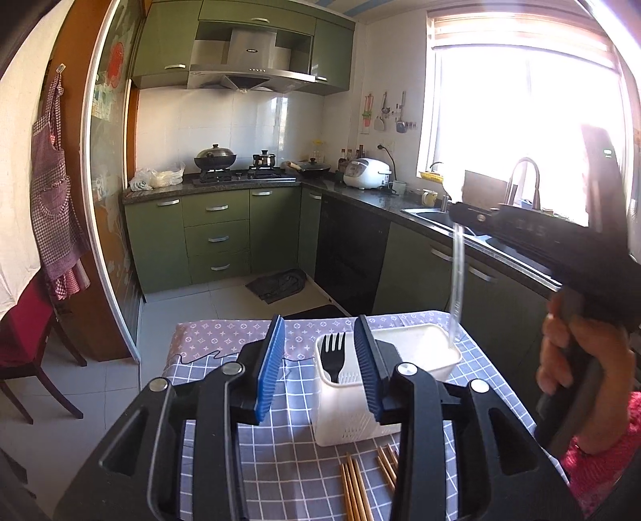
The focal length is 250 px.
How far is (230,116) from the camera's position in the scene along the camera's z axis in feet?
5.655

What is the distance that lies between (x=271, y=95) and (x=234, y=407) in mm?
2362

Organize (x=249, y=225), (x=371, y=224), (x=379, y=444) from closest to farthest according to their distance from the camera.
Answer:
(x=379, y=444), (x=371, y=224), (x=249, y=225)

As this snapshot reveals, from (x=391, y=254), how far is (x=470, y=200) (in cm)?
61.2

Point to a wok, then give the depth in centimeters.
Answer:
(215, 158), 150.6 centimeters

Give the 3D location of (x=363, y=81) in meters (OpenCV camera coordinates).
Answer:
(0.388, -1.561, 1.676)

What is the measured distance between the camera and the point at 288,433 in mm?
267

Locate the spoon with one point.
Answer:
(457, 277)

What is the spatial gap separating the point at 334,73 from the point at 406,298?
72.87 inches

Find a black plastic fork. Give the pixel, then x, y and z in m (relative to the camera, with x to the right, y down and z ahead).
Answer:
[335, 353], at (0.017, 0.092, 0.239)

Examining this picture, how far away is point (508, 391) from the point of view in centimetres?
30.6

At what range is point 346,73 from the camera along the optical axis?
1.669 meters

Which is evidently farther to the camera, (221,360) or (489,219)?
(221,360)

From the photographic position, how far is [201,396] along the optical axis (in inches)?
2.42

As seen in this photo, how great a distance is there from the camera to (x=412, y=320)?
50.9 cm

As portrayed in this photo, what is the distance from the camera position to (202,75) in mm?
1197

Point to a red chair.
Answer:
(24, 341)

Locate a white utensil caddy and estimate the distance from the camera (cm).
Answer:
(417, 353), 25.9 cm

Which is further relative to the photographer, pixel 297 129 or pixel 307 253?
pixel 297 129

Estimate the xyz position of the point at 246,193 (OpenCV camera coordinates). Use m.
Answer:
(-0.493, -0.472, 1.586)

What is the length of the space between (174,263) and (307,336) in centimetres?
146.9

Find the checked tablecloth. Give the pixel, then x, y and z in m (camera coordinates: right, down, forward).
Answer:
[281, 473], at (-0.045, 0.252, 0.212)

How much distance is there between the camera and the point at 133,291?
1.288 m
